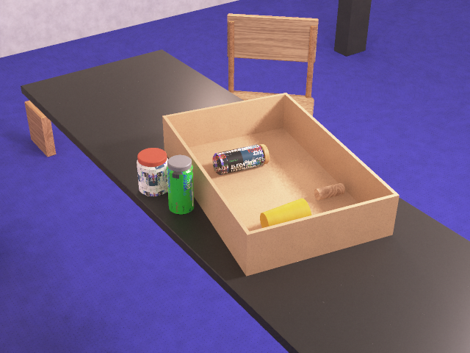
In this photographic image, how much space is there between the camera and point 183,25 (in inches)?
211.33

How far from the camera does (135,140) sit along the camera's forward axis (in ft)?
6.781

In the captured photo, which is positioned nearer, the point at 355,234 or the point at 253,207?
the point at 355,234

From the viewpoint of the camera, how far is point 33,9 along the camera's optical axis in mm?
4795

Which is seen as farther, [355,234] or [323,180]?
[323,180]

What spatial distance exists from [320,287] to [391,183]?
2073 mm

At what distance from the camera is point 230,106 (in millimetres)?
2015

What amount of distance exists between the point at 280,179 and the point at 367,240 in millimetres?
338

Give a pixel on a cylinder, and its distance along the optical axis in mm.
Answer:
(329, 191), 1795 mm

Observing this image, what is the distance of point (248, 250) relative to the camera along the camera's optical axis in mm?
1514

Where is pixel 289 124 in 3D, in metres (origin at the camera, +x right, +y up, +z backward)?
(0.169, 0.160, -2.087)

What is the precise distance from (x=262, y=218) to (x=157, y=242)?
148.3 centimetres

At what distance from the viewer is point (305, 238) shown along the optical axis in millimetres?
1568

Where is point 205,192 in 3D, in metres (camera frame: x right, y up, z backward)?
(-0.075, -0.040, -1.715)

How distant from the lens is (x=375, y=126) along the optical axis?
3998 millimetres

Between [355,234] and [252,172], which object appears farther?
[252,172]

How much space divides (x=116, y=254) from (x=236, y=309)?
2.068 ft

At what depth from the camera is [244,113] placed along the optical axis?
2.048 m
